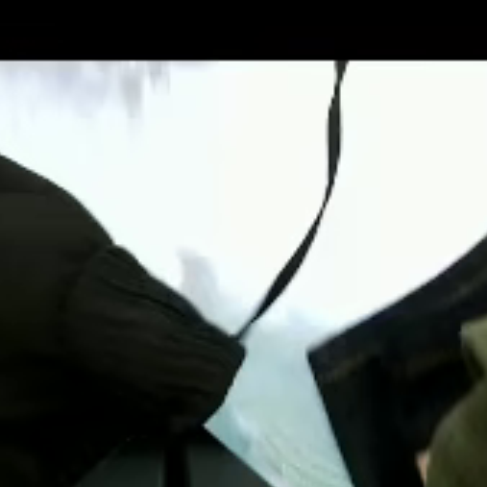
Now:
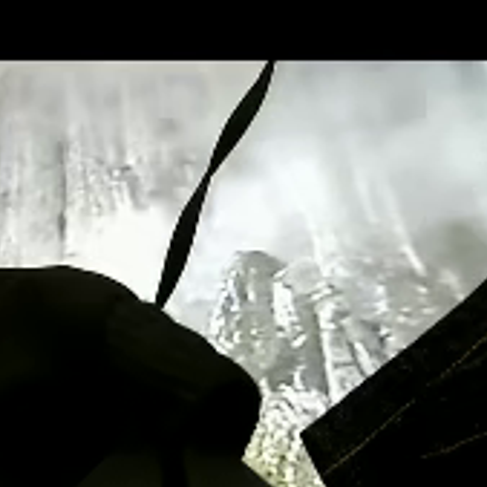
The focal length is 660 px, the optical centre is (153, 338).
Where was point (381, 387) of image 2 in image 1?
[367, 331]
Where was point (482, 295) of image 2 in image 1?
[446, 277]
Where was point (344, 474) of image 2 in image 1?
[333, 386]
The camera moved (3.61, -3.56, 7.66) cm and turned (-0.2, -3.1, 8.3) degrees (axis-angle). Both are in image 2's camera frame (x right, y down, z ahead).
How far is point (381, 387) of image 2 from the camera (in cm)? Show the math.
In image 1: (367, 331)
Lens distortion: small
Without the rotation = (367, 331) rotated by (0.2, 3.1, -8.3) degrees = (404, 295)
Parallax in y = 295 − 387 = -92 px
Pixels from centre = 295 − 338 = -43 px
Depth = (focal length × move down − pixels from centre × move ahead) ÷ parallax = (660 × (-3.56) − (-43) × 7.66) ÷ (-92) = (-2349.6 − (-329.38)) ÷ (-92) = -2020.22 ÷ (-92) = 22.0 cm
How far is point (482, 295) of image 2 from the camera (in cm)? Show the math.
In image 1: (446, 277)
Lens distortion: small
Without the rotation = (446, 277) rotated by (0.2, 3.1, -8.3) degrees = (477, 228)
Parallax in y = 228 − 295 = -67 px
Pixels from centre = 228 − 338 = -110 px
Depth = (focal length × move down − pixels from centre × move ahead) ÷ parallax = (660 × (-3.56) − (-110) × 7.66) ÷ (-67) = (-2349.6 − (-842.6)) ÷ (-67) = -1507 ÷ (-67) = 22.5 cm
